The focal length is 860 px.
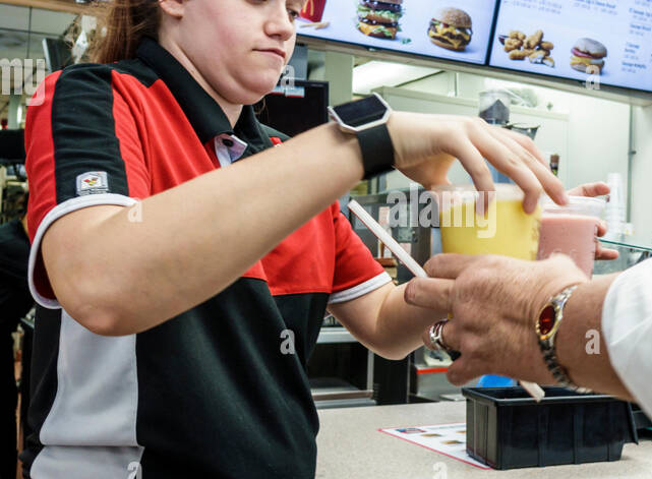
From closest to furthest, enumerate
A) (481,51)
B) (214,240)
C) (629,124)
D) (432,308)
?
(214,240) → (432,308) → (481,51) → (629,124)

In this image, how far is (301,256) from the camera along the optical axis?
1232 mm

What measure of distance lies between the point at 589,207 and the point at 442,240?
8.6 inches

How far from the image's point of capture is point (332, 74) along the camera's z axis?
14.5 ft

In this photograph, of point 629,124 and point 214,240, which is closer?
point 214,240

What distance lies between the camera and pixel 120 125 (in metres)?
1.04

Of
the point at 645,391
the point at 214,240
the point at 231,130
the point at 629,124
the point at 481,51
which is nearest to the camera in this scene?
the point at 645,391

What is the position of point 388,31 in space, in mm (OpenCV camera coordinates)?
(297, -976, 4027)

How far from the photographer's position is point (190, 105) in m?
1.18

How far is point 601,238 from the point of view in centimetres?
126

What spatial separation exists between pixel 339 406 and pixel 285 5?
2.11 meters

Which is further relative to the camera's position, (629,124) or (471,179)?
(629,124)

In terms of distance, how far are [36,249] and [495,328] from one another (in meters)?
0.51

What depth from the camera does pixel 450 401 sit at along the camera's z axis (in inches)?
97.8

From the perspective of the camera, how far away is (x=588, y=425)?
5.33 ft

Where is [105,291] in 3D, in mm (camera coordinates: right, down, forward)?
(-212, 51, 869)

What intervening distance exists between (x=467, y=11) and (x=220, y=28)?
3203mm

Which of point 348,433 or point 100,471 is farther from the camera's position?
point 348,433

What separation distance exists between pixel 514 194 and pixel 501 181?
17 centimetres

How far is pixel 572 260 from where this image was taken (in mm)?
1045

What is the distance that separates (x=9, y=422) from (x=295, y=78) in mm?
2243

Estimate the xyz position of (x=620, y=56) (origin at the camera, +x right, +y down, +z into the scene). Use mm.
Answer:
(1623, -1011, 4568)

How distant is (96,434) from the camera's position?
1.04 meters
